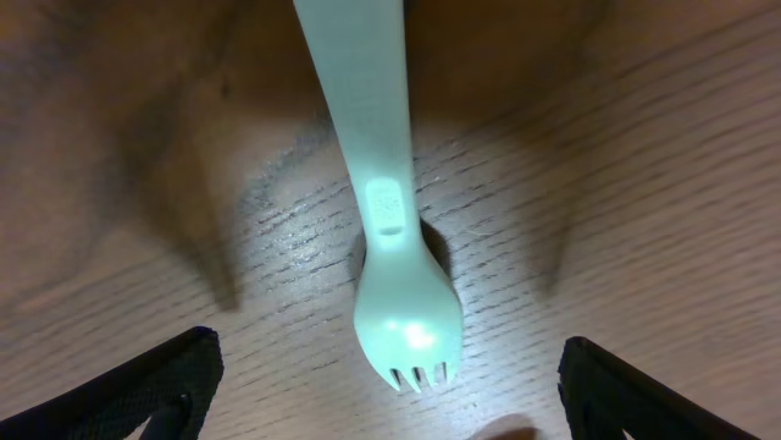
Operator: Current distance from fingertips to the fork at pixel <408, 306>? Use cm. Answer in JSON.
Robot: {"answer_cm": 1.5}
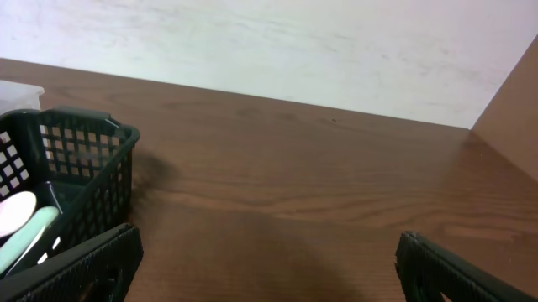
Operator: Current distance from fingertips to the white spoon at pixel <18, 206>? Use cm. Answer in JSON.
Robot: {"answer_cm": 28.1}
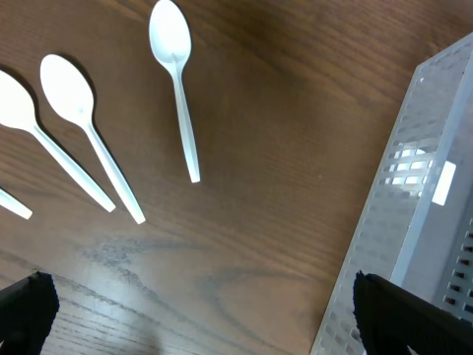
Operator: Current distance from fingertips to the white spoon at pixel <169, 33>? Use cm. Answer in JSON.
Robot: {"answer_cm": 26.2}
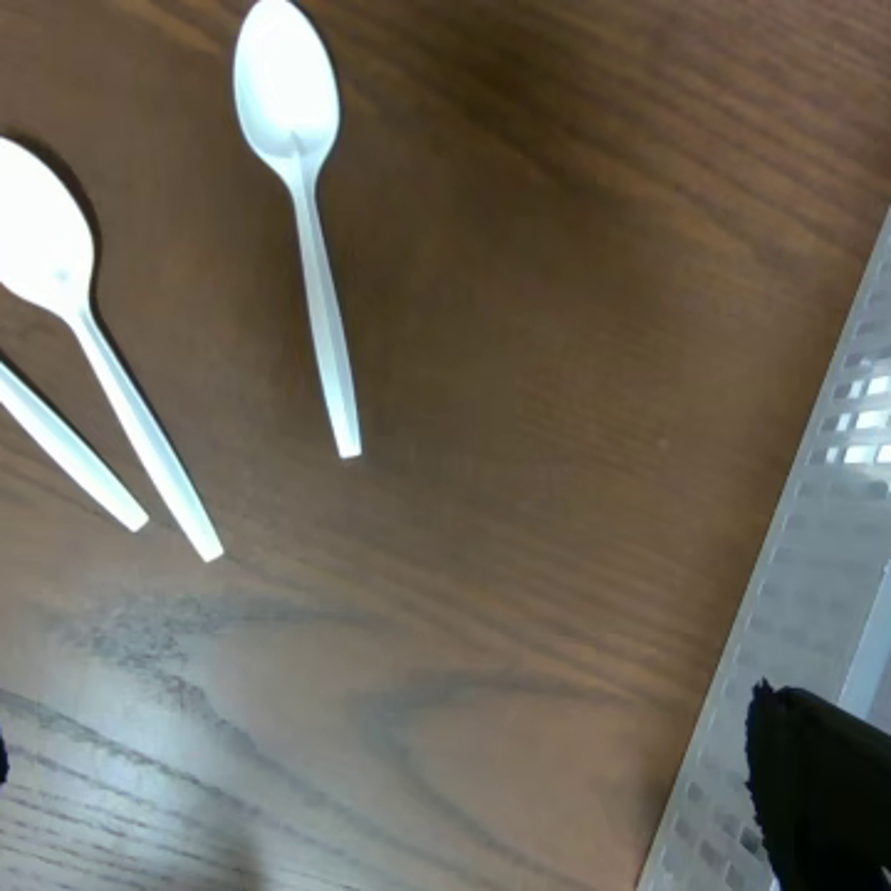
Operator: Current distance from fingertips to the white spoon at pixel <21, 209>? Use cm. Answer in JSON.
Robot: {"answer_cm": 25.5}
